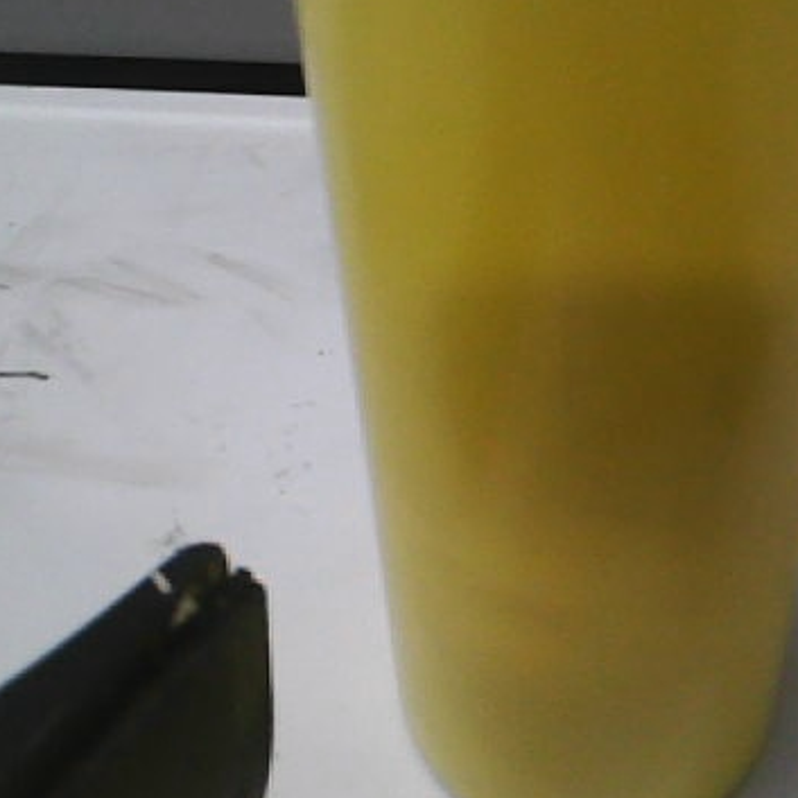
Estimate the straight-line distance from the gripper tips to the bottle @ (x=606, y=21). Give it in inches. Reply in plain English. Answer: The gap between the jaw tips and the bottle @ (x=606, y=21) is about 2.4 inches.
